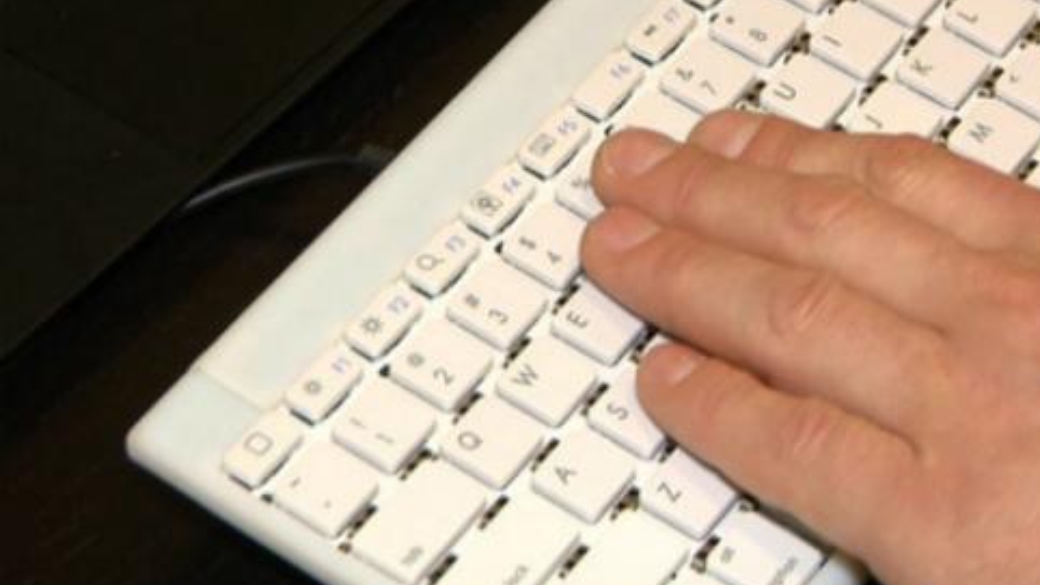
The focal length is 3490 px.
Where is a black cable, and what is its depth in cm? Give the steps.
Location: (288, 171)
Edges: (173, 214), (389, 150)
Size in pixels = √((389 − 173)² + (214 − 150)²) = 225 px
Actual size ≈ 5.3 cm
Depth = focal length × actual size / size in pixels = 3490 × 5.3 / 225 = 82.2 cm
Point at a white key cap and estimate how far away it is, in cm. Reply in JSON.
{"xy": [505, 564], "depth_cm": 71.7}
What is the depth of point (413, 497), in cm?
72.5
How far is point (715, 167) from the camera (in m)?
0.772
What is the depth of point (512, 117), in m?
0.782
